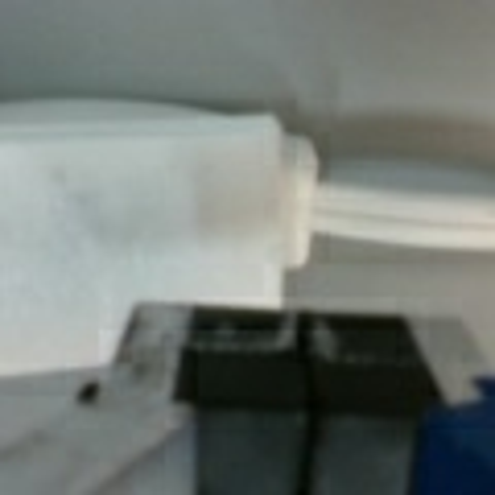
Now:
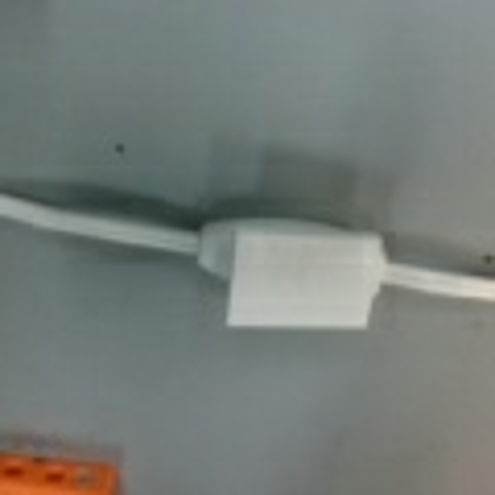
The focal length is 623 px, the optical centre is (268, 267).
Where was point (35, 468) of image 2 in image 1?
out of view
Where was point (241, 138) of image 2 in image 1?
out of view
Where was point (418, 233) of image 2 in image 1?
[398, 101]
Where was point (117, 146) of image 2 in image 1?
out of view
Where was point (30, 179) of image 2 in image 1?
out of view
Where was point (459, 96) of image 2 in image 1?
out of view
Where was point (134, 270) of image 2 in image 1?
out of view
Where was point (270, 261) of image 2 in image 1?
out of view
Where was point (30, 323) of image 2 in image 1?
out of view
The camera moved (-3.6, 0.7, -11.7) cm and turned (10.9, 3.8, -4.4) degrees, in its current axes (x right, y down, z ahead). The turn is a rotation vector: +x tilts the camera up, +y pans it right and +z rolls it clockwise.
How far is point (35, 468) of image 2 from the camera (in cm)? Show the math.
In image 1: out of view, so can't triangulate
Depth by eye ≈ 24.0 cm
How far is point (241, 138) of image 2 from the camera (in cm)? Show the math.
In image 1: out of view, so can't triangulate
Depth by eye ≈ 19.3 cm
